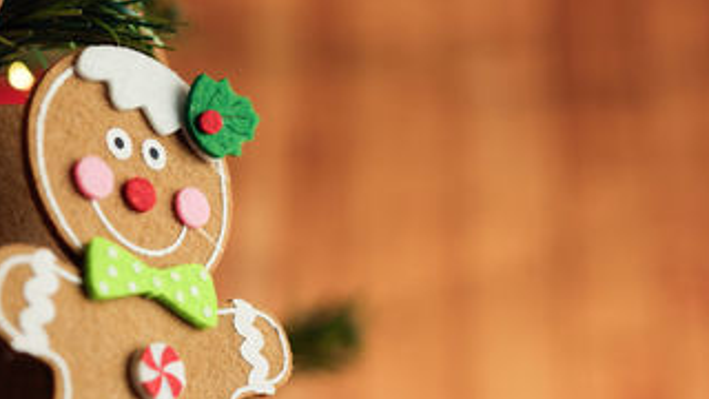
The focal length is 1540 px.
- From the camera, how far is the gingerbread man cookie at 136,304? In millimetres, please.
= 426
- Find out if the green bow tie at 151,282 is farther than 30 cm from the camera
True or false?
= True.
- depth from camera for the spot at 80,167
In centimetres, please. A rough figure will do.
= 42
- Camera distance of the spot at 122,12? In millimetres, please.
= 487
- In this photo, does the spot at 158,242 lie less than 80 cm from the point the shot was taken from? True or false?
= True.
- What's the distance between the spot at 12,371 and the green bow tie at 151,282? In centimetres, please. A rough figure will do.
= 4
